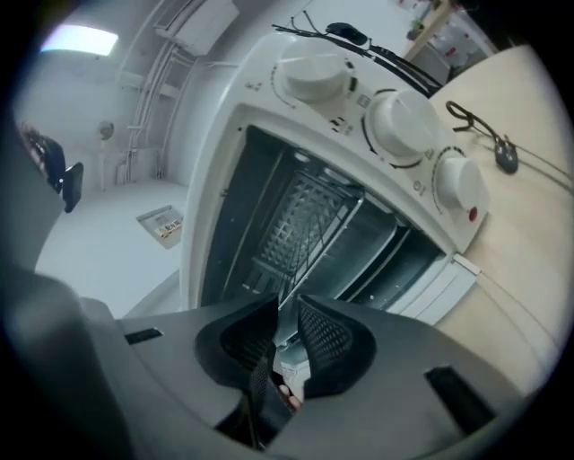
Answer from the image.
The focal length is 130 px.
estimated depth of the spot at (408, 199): 7.4 centimetres
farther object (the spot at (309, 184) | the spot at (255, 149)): The spot at (309, 184)
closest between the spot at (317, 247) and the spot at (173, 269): The spot at (317, 247)
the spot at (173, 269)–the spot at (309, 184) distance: 108.0 centimetres
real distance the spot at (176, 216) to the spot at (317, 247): 160.9 centimetres
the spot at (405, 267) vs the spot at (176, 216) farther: The spot at (176, 216)
